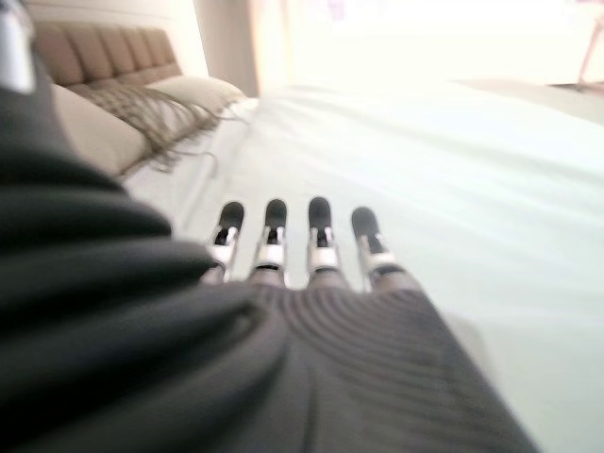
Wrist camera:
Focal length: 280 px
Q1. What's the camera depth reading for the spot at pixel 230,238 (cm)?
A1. about 13.1 cm

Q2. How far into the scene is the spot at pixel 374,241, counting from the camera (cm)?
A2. about 10.6 cm

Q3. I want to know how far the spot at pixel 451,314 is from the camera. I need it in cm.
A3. about 29.3 cm

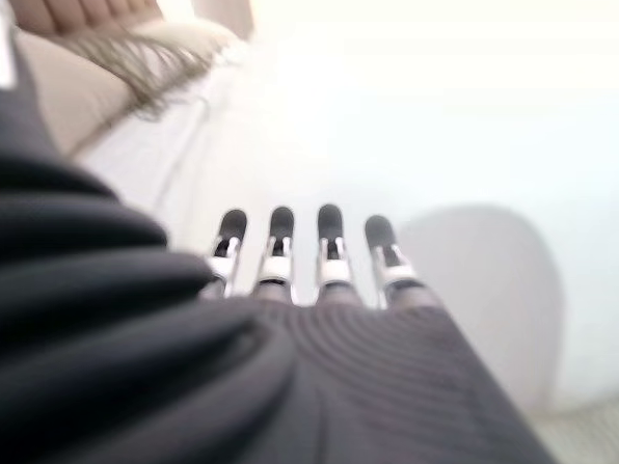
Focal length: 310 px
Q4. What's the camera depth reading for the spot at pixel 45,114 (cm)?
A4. about 59.1 cm

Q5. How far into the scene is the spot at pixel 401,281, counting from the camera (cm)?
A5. about 9.3 cm

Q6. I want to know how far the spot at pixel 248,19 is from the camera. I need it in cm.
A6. about 262.2 cm

